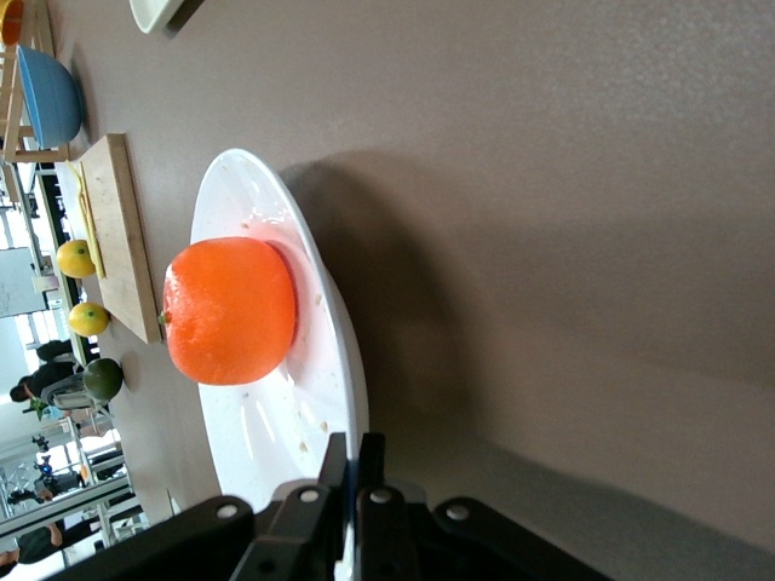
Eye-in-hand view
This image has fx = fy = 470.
- What depth would a depth sensor at the camera report for the plate near (247, 183), in cm?
- 21.1 centimetres.
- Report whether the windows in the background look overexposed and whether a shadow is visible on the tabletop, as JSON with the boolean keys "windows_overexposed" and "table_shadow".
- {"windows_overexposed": true, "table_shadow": true}
- Find the true width of the orange near (230, 310). (Unit: cm)
- 5.9 centimetres.
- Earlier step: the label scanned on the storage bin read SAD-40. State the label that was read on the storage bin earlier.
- The storage bin's label read SAD-40.
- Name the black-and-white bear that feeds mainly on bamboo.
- Giant panda
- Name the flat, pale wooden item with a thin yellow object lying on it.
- A cutting board
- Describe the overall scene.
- The view is turned sideways and shows a greyish-brown tabletop with a round orange fruit or vegetable on a white plate, right by a black gripper. Farther back are a wooden board, two yellow fruits, a dark green round object and a blue bowl. Beyond the table is a bright room with people and equipment.
